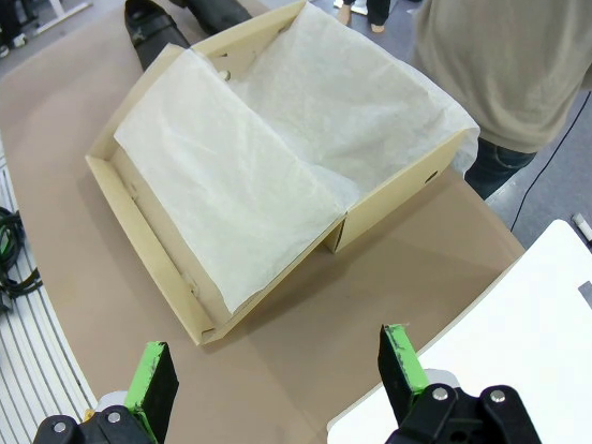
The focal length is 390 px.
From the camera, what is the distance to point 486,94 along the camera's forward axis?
0.535 m

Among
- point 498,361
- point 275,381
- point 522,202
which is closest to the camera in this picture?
point 498,361

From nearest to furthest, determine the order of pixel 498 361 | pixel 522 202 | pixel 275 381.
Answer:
pixel 498 361, pixel 275 381, pixel 522 202

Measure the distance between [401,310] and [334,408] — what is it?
13.7 centimetres

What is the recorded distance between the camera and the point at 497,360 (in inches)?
11.93

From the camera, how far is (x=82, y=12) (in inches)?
75.77

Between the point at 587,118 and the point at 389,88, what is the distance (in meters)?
1.392

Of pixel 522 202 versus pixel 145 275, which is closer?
pixel 145 275

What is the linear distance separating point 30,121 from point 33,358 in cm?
48.5

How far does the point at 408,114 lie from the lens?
44.3 cm

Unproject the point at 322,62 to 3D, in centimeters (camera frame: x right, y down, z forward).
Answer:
(3.7, -21.6, 50.2)

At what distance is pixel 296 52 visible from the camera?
0.500 metres

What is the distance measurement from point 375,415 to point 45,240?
55.5cm

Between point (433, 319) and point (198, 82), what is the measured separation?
1.276ft

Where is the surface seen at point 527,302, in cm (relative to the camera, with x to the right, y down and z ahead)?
(21.9, 7.3, 32.0)

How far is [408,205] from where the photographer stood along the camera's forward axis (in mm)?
510

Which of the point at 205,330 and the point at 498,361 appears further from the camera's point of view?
the point at 205,330

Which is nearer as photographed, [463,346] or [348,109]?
[463,346]

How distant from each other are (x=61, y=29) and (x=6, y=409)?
2.215 meters

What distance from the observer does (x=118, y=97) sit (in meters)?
0.660

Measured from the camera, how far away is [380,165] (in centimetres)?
48.2

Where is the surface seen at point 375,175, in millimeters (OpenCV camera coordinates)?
(102, -60, 491)

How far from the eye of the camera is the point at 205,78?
423mm
